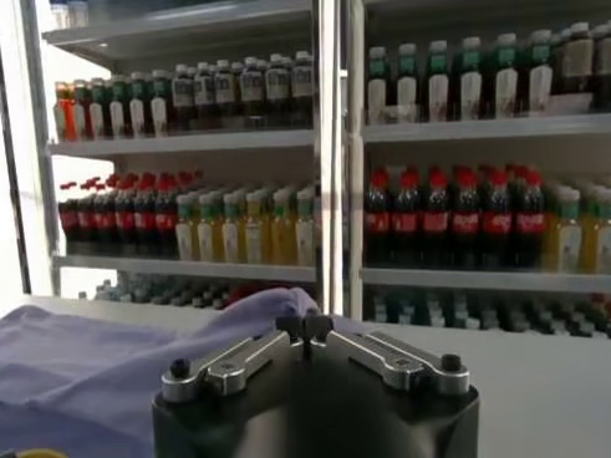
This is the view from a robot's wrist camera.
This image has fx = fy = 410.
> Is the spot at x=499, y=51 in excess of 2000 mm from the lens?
no
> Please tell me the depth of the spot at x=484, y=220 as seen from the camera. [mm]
It's 985 mm away.
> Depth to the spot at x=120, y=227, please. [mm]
Around 1232 mm.
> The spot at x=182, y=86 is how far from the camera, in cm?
I'd estimate 115.4 cm.
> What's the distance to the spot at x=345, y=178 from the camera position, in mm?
I'd say 1009 mm.
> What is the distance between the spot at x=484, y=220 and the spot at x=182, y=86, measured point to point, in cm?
Somewhere around 87.5 cm.
